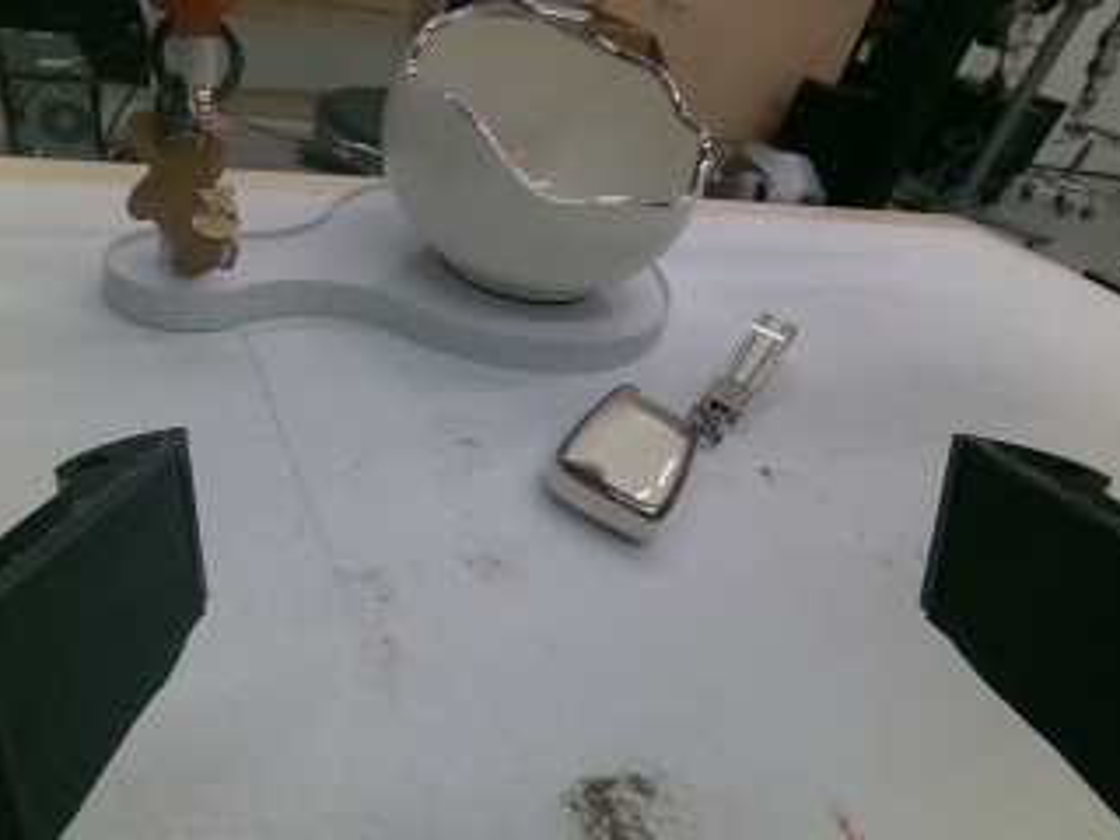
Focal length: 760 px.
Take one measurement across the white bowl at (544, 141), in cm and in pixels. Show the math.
Physical size ≈ 12.3 cm
Edge pixels: (406, 59), (663, 246)
Size in pixels = √((663 - 406)² + (246 - 59)²) = 318 px
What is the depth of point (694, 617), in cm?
21.8
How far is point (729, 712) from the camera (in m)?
0.19
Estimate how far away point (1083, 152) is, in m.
3.57
